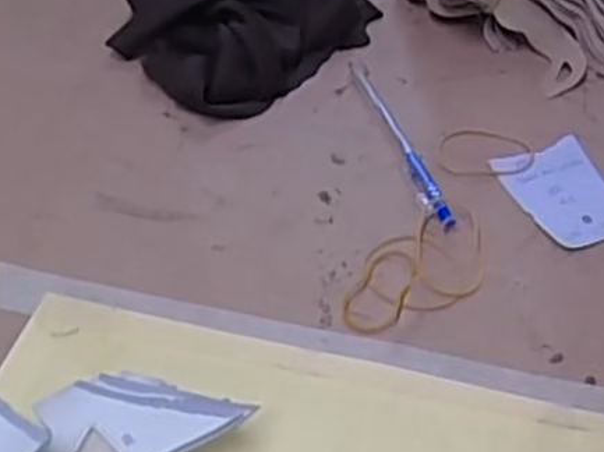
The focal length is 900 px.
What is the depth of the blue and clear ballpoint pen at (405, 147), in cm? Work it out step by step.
Edge pixels: (357, 62), (450, 228)
True size across the line of sight: about 10.7 cm
Size in pixels = sqrt((450 - 357)^2 + (228 - 62)^2) = 190 px
Depth = focal length * true size / size in pixels = 900 * 10.7 / 190 = 50.7 cm
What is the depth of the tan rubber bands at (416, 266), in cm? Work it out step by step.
Edge pixels: (340, 310), (482, 239)
True size across the line of sight: about 7.7 cm
Size in pixels = sqrt((482 - 340)^2 + (310 - 239)^2) = 159 px
Depth = focal length * true size / size in pixels = 900 * 7.7 / 159 = 43.6 cm
